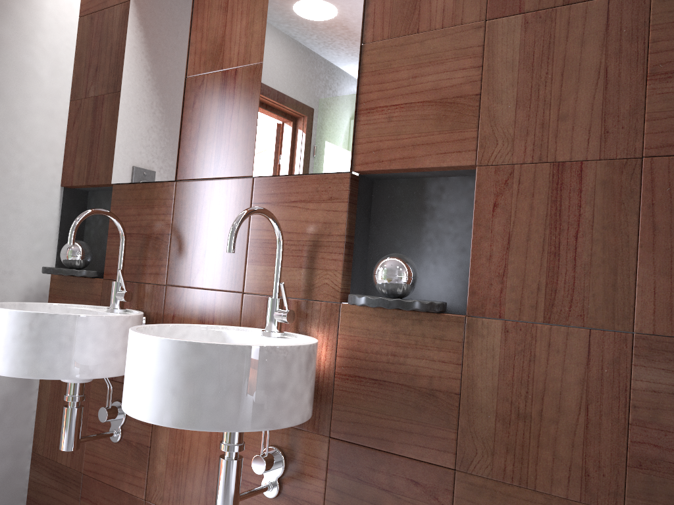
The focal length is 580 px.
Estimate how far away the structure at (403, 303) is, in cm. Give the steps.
Endpoints: (348, 299), (446, 308)
Physical size ≈ 22.4 cm
Apparent size = √((446 − 348)² + (308 − 299)²) = 98 px
Distance from the camera = focal length × physical size / apparent size = 580 × 22.4 / 98 = 132.6 cm
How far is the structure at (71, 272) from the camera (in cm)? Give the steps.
Endpoints: (41, 270), (101, 275)
Physical size ≈ 20.8 cm
Apparent size = √((101 − 41)² + (275 − 270)²) = 60 px
Distance from the camera = focal length × physical size / apparent size = 580 × 20.8 / 60 = 201.1 cm
